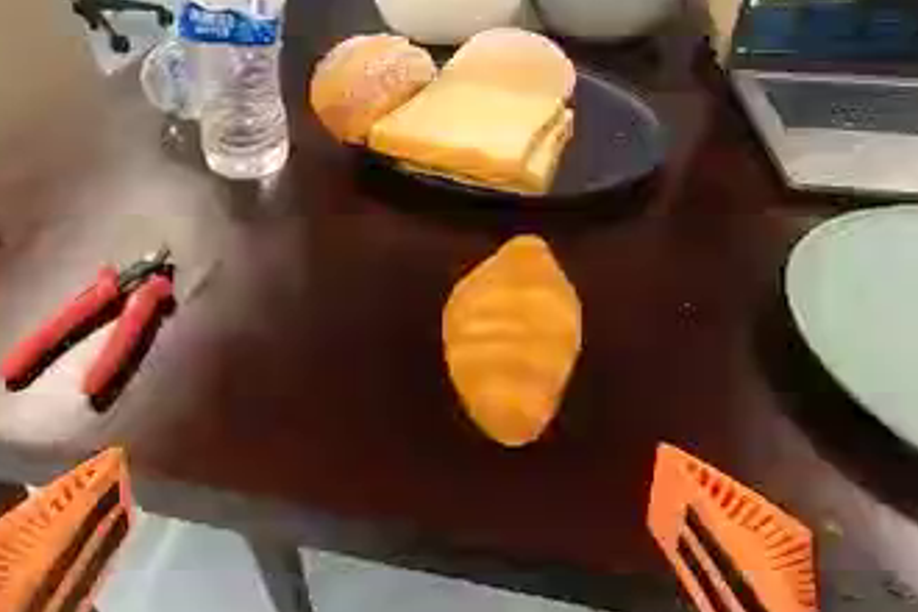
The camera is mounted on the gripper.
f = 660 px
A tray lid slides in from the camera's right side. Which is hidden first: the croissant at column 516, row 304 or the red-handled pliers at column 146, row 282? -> The croissant
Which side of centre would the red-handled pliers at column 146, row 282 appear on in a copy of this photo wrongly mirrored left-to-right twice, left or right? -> Left
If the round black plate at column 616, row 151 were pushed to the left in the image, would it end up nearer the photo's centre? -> Yes
